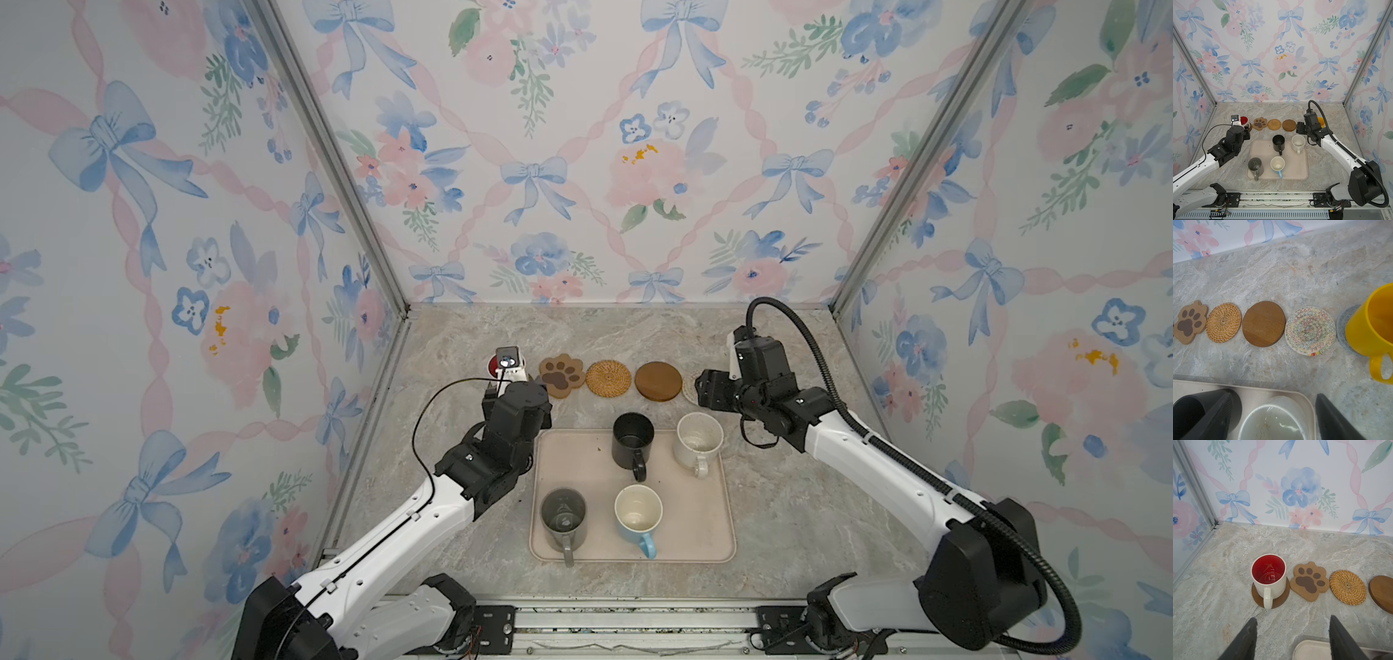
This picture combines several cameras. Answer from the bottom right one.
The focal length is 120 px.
* **camera range to the dark wooden disc located at <1257, 597>:** 33.0 centimetres
* **lateral correction for the rattan round located at <1348, 587>:** right 17.5 centimetres
* **the paw-shaped coaster located at <1309, 581> along-axis offset from fingertips:** 23.4 centimetres
